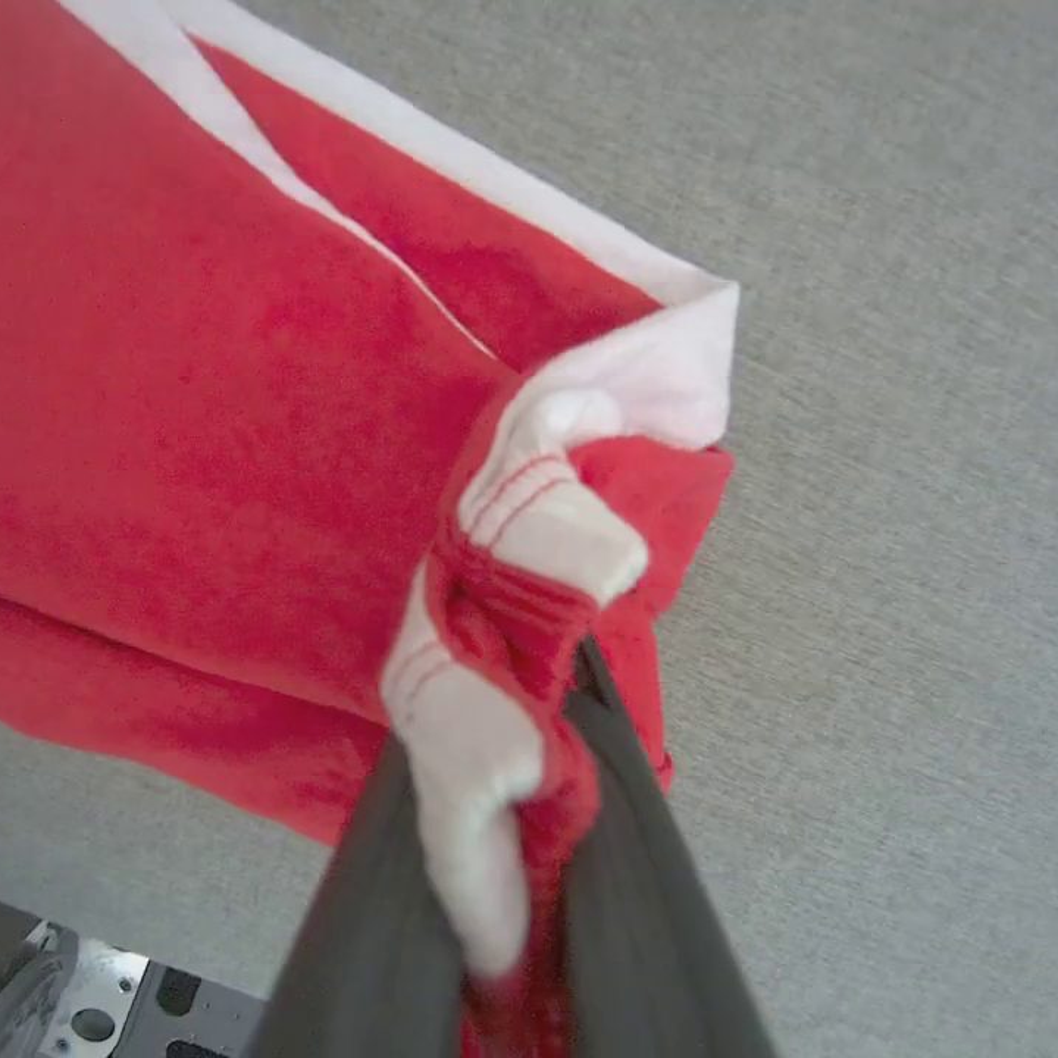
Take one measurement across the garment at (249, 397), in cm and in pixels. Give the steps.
Physical size ~ 16.9 cm
Edges: (57, 739), (412, 109)
Apparent size = sqrt((412 - 57)**2 + (739 - 109)**2) = 723 px
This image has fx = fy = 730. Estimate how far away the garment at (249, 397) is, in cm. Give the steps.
Depth = focal length * physical size / apparent size = 730 * 16.9 / 723 = 17.1 cm
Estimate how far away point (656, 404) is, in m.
0.15
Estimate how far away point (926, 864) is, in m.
0.19
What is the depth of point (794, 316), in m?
0.17
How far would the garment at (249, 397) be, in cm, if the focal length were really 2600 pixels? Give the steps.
Depth = focal length * physical size / apparent size = 2600 * 16.9 / 723 = 60.8 cm
